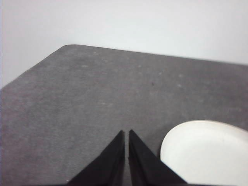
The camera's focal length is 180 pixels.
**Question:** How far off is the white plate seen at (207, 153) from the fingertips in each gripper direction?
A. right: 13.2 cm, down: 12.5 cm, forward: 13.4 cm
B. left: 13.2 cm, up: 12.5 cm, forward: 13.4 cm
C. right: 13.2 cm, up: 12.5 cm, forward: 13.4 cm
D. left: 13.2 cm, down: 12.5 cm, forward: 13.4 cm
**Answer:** A.

